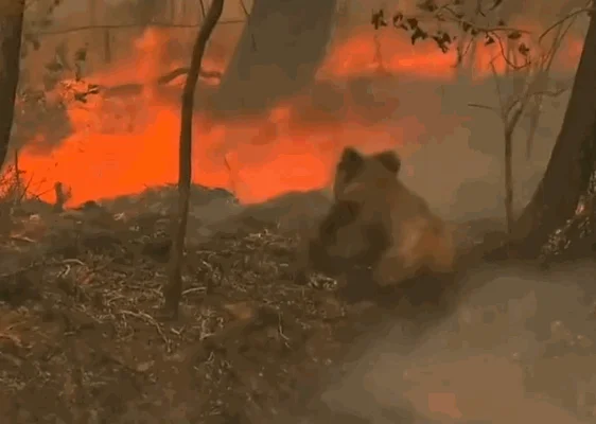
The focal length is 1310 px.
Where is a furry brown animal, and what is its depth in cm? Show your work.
Position in the image: (379, 224)
Edge pixels: (333, 189), (448, 271)
Apparent size = sqrt((448 - 333)^2 + (271 - 189)^2) = 141 px
Actual size: about 52.0 cm
Depth = focal length * actual size / apparent size = 1310 * 52.0 / 141 = 483.1 cm
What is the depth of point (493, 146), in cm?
490.4
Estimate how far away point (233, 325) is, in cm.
457.3
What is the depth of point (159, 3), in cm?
470.6
